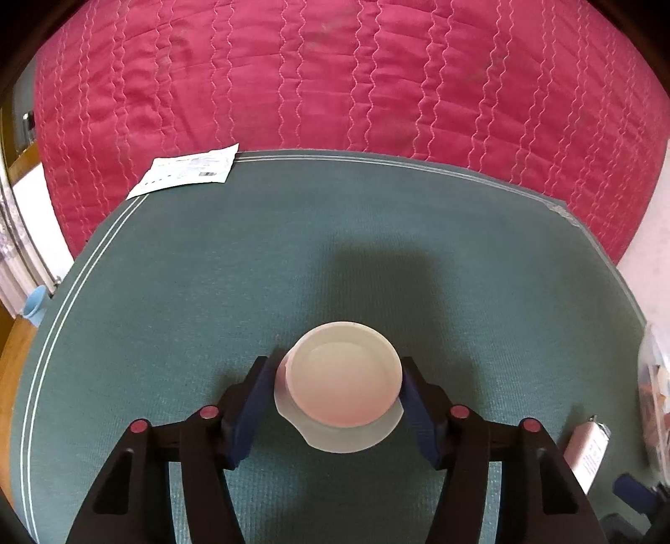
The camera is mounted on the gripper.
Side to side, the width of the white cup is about 47 millimetres.
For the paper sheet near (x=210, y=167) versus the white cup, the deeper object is the paper sheet.
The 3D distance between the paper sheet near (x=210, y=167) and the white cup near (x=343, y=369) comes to 296 millimetres.
